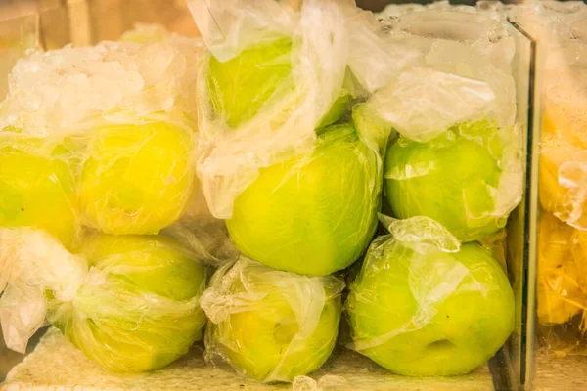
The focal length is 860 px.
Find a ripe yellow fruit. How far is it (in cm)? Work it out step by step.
Pixel: (137, 178)
Opposite edges: (88, 225), (186, 130)
Size in pixels = √((186 − 88)² + (225 − 130)²) = 136 px
Physical size ≈ 7.7 cm
Distance from the camera = focal length × physical size / size in pixels = 860 × 7.7 / 136 = 48.7 cm
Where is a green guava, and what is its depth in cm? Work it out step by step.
Pixel: (429, 308)
Opposite edges: (345, 304), (514, 312)
Size in pixels = √((514 − 345)² + (312 − 304)²) = 169 px
Physical size ≈ 9.2 cm
Distance from the camera = focal length × physical size / size in pixels = 860 × 9.2 / 169 = 46.8 cm
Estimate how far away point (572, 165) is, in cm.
48.2
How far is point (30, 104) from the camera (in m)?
0.51
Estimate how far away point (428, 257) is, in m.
0.47
